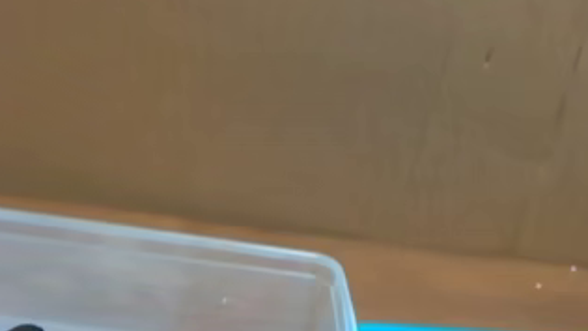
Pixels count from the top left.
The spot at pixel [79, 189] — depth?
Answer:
The z-distance from the camera to the spot at pixel [79, 189] is 0.667 m.
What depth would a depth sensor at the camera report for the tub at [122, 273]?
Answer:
The depth of the tub at [122, 273] is 0.439 m.
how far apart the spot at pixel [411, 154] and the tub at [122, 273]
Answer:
Measured point to point, the spot at pixel [411, 154] and the tub at [122, 273] are 0.337 m apart.
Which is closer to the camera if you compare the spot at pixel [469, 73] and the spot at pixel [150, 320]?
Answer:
Between the spot at pixel [469, 73] and the spot at pixel [150, 320], the one closer to the camera is the spot at pixel [150, 320].
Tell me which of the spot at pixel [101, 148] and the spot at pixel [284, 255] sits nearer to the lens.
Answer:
From the camera's viewpoint, the closer of the spot at pixel [101, 148] and the spot at pixel [284, 255] is the spot at pixel [284, 255].
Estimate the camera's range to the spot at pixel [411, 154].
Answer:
The picture puts the spot at pixel [411, 154] at a depth of 0.650 m.
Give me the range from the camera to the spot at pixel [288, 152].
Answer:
The spot at pixel [288, 152] is at a depth of 0.649 m.
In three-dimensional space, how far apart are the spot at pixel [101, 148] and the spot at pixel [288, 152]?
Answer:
The real-world distance between the spot at pixel [101, 148] and the spot at pixel [288, 152] is approximately 0.193 m.
